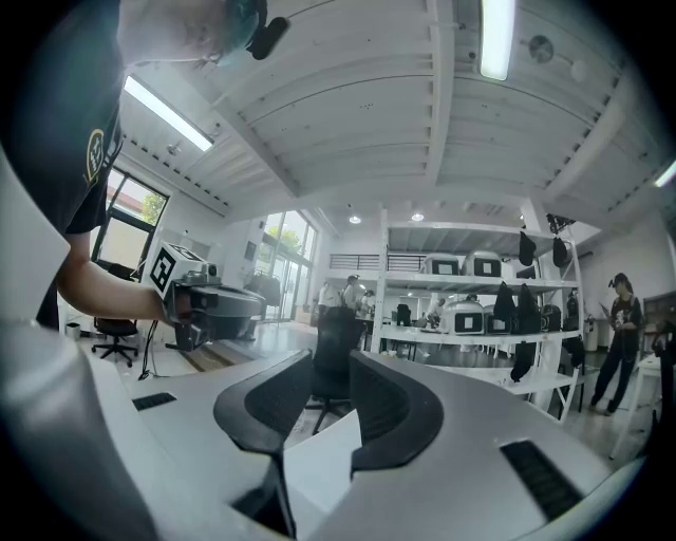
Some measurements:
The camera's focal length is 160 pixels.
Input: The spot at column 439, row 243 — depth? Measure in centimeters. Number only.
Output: 151.6
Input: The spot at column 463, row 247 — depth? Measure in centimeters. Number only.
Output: 151.5
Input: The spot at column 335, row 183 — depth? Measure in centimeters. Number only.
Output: 230.9
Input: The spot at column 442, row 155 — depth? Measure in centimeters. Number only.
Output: 137.1
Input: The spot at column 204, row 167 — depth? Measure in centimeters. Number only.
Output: 184.0
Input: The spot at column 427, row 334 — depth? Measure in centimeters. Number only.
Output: 106.2
